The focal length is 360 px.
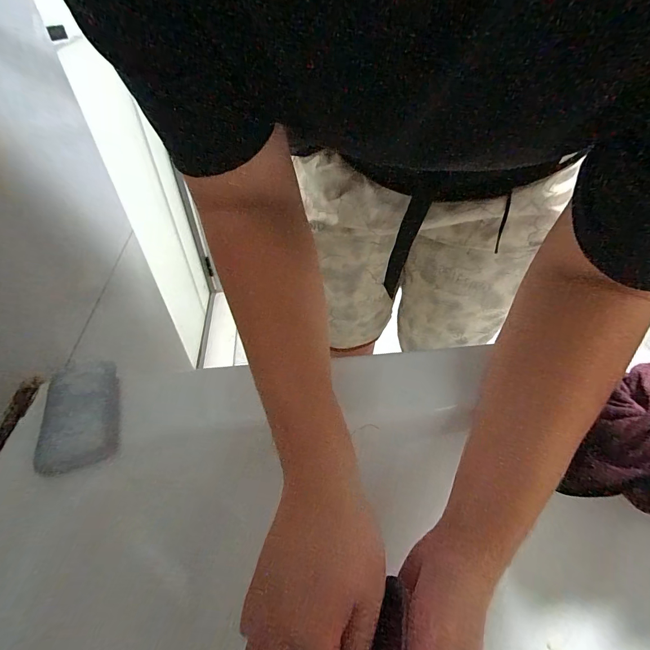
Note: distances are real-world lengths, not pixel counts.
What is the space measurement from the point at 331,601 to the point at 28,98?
1.746 feet

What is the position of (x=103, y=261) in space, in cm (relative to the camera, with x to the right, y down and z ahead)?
(-29.9, -8.7, 48.6)

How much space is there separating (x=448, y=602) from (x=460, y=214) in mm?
404

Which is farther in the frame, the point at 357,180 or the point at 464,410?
the point at 357,180

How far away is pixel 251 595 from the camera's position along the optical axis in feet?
0.847

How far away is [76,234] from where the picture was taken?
437 millimetres

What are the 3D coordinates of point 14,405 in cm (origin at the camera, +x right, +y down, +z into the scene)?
(-27.5, 7.1, 31.7)

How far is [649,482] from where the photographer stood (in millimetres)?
260

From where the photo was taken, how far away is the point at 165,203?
103.2 centimetres

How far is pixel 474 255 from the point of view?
508mm

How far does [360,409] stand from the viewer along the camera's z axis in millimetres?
340

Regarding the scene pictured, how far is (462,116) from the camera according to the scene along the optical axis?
439 mm

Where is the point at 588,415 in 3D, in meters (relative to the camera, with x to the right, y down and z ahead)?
(0.201, 0.069, 0.273)

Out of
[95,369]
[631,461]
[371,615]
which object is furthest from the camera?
[95,369]

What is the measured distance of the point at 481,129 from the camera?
1.416 feet

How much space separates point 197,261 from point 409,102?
1016mm

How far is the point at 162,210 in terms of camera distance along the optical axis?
3.351 ft

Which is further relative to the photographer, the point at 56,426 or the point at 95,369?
the point at 95,369

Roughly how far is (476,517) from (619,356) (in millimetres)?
165

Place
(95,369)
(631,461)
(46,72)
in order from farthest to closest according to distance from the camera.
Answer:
(46,72), (95,369), (631,461)

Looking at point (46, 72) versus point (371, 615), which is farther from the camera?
point (46, 72)

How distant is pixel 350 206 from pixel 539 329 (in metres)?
0.302

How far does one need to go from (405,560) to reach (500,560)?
7.3 centimetres
